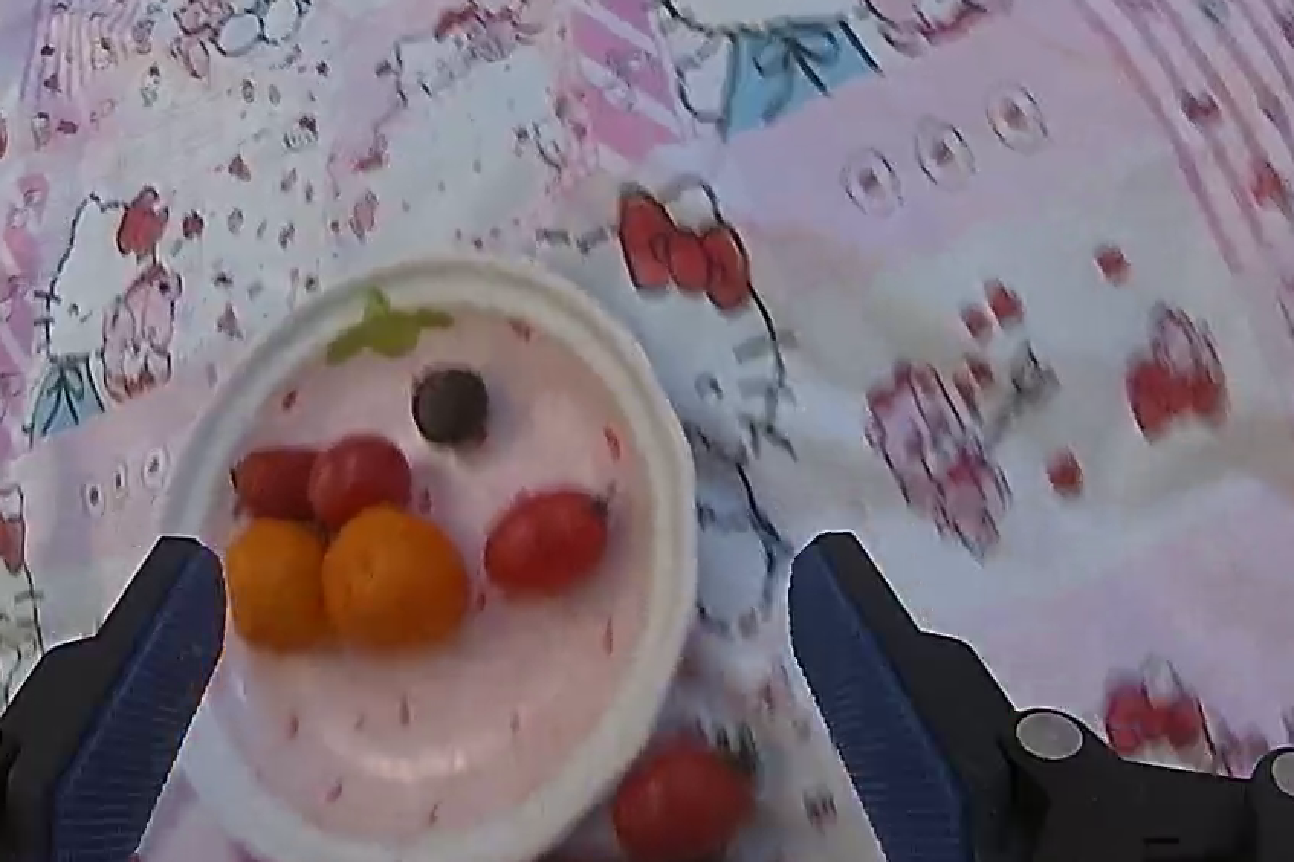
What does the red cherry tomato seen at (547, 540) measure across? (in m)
0.033 metres
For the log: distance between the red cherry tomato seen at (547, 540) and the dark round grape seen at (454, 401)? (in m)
0.059 metres
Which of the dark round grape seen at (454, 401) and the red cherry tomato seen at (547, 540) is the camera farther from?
The dark round grape
